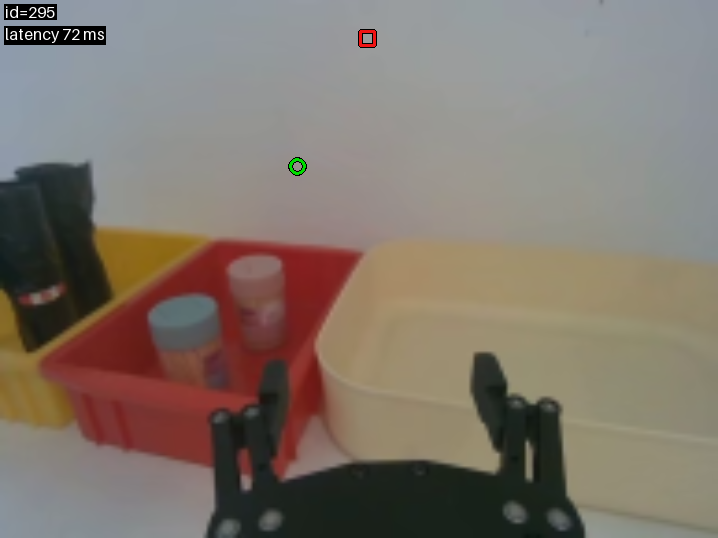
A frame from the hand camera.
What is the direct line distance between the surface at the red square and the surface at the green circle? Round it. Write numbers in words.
Sixteen centimetres.
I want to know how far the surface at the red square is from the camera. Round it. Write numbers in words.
Forty-four centimetres.
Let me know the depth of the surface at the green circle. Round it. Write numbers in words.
Fifty-two centimetres.
